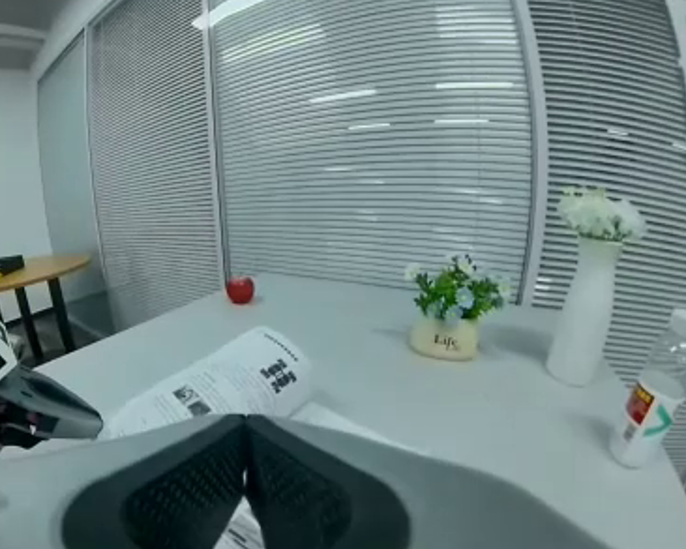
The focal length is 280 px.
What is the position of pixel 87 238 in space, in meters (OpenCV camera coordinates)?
(-1.853, -0.280, 1.513)

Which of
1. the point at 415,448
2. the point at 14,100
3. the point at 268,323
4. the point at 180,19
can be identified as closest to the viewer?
the point at 415,448

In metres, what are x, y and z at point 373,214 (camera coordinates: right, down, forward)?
(0.106, -0.196, 0.957)

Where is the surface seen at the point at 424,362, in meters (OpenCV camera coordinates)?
(0.153, 0.158, 0.527)

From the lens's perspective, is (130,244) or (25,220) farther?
(25,220)

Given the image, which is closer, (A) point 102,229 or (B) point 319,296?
(B) point 319,296

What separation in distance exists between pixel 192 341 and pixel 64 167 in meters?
2.287

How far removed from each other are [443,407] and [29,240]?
3283mm

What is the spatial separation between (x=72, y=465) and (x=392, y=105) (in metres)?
1.026

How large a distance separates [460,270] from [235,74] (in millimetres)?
1099

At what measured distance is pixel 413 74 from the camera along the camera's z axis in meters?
0.811

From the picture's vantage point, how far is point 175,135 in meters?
1.093

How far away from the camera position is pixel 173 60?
0.996 metres

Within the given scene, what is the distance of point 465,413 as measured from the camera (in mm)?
392

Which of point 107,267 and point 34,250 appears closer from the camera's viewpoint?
point 107,267

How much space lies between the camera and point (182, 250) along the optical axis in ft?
4.056

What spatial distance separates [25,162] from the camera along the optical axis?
1.445 meters

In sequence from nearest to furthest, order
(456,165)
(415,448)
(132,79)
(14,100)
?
(415,448) → (456,165) → (132,79) → (14,100)

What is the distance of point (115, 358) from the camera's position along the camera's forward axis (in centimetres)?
40.8

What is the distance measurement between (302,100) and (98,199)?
1.542 m

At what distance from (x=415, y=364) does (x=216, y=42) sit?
1.383 meters

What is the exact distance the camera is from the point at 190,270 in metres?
1.255

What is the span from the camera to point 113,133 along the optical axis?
1206 mm
